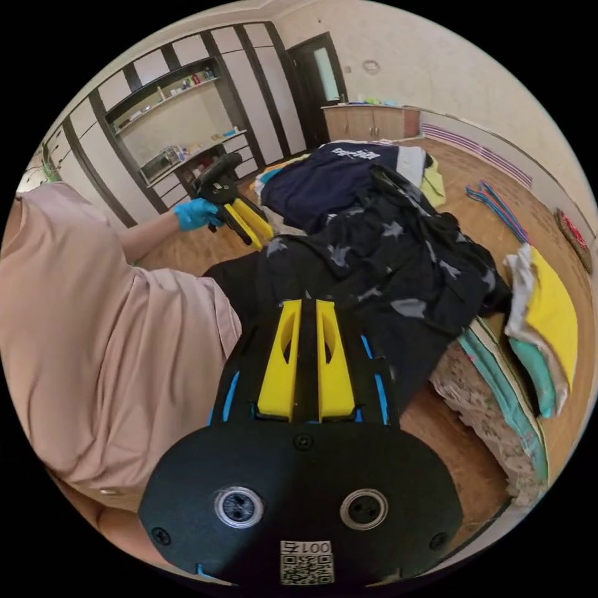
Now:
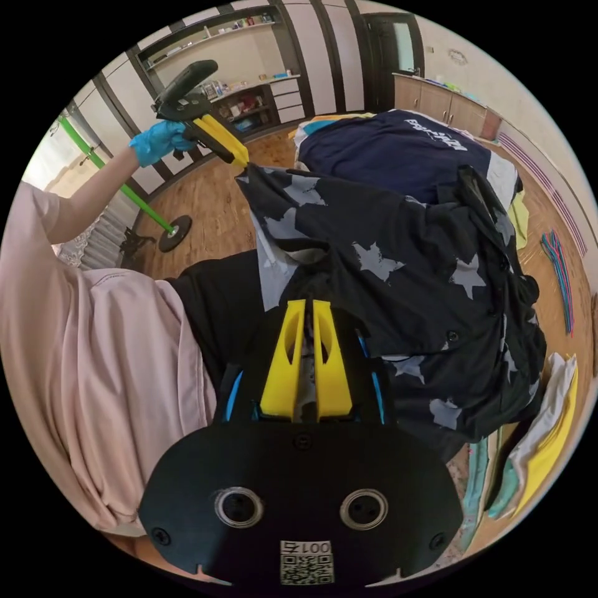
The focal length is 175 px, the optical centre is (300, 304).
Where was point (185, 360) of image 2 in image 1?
[218, 299]
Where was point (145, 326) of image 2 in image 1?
[191, 284]
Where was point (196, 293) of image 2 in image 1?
[217, 275]
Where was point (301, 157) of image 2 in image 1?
[263, 202]
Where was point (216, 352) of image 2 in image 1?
[235, 300]
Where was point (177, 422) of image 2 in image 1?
[215, 327]
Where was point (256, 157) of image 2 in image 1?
hidden
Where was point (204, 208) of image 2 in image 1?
[188, 266]
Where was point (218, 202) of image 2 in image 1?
[200, 258]
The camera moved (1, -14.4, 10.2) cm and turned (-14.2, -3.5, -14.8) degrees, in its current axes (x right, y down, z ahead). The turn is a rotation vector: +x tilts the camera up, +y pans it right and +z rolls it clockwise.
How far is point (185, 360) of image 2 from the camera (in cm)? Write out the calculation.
In image 1: (218, 299)
Lens distortion: too large to triangulate
Estimated depth ≈ 13.1 cm
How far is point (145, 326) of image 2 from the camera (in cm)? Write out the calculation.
In image 1: (191, 284)
Lens distortion: too large to triangulate
Estimated depth ≈ 11.9 cm
